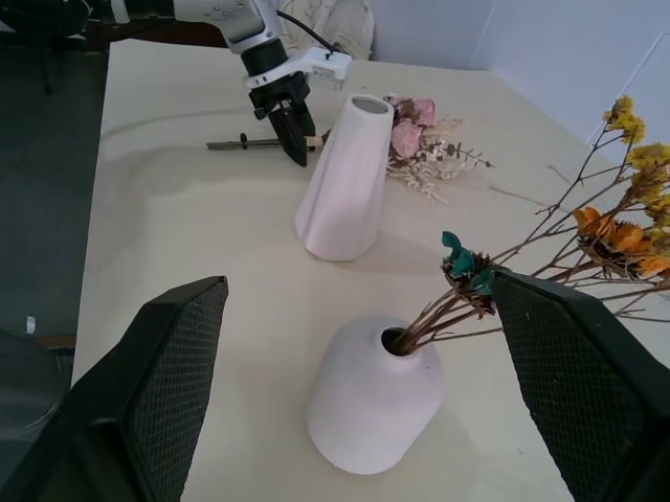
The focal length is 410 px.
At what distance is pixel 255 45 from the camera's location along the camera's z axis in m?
0.415

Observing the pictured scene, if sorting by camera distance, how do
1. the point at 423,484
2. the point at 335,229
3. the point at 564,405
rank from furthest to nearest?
the point at 335,229 > the point at 423,484 > the point at 564,405

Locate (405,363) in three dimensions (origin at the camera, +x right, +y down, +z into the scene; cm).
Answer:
(4.1, 6.1, 22.1)

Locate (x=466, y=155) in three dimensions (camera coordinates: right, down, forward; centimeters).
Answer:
(19.7, -13.6, 59.3)

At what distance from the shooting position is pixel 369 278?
38.7 centimetres

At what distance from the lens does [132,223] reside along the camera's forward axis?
1.268 feet

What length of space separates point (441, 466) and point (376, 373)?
0.106 metres

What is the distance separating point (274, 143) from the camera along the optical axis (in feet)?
1.695

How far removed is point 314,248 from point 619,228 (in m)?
0.264

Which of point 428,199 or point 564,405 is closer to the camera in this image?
point 564,405

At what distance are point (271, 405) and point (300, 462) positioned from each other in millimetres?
41

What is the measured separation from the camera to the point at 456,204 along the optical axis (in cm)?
50.2

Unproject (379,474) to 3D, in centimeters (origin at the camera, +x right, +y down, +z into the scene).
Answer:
(3.2, 14.3, 26.1)

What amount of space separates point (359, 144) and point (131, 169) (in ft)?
0.858

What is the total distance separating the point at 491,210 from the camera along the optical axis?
0.504m

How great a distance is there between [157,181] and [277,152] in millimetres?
148

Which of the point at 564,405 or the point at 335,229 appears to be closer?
the point at 564,405

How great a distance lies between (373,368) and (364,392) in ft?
0.048

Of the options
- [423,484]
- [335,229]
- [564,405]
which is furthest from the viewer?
[335,229]

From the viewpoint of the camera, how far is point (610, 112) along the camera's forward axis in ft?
0.558

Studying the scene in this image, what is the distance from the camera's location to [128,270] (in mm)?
349

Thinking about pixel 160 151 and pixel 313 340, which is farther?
pixel 160 151

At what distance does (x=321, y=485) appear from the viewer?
0.816 ft
